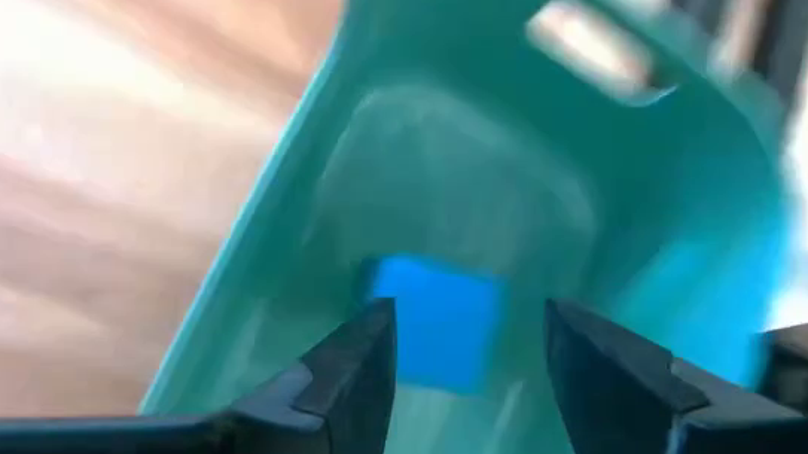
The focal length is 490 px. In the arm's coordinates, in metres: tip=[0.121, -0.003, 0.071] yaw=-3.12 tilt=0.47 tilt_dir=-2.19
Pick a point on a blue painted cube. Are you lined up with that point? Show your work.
Blue painted cube: pixel (433, 322)
Going straight down, the gripper lands at: (417, 291)
Gap right in the picture ≈ 0.005 m
Gap up in the picture ≈ -0.010 m
Picture right, in the arm's axes = (cos(yaw), sin(yaw)) = (cos(-3.12), sin(-3.12)) = (-1.000, -0.022)
Picture up, in the arm's axes = (-sin(yaw), cos(yaw)) = (0.022, -1.000)
Move = gap right × picture right + gap up × picture up = 0.005 × (-1.000, -0.022) + (-0.010) × (0.022, -1.000) = (-0.005, 0.010) m
Target = tip + move = (0.121, -0.003) + (-0.005, 0.010) = (0.116, 0.007) m
Length of the move = √((-0.005)² + 0.010²) = 0.011 m
Lined up (within 0.02 m)? 0.011 < 0.02, so yes
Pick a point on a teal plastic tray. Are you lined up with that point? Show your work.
Teal plastic tray: pixel (689, 286)
Going straight down, the gripper lands at: (417, 291)
Gap right in the picture ≈ 0.098 m
Gap up in the picture ≈ 0.001 m
Picture right, in the arm's axes = (cos(yaw), sin(yaw)) = (cos(-3.12), sin(-3.12)) = (-1.000, -0.022)
Picture up, in the arm's axes = (-sin(yaw), cos(yaw)) = (0.022, -1.000)
Move = gap right × picture right + gap up × picture up = 0.098 × (-1.000, -0.022) + 0.001 × (0.022, -1.000) = (-0.098, -0.003) m
Target = tip + move = (0.121, -0.003) + (-0.098, -0.003) = (0.023, -0.006) m
Length of the move = √((-0.098)² + (-0.003)²) = 0.098 m
Lined up (within 0.02 m)? 0.098 ≥ 0.02, so no
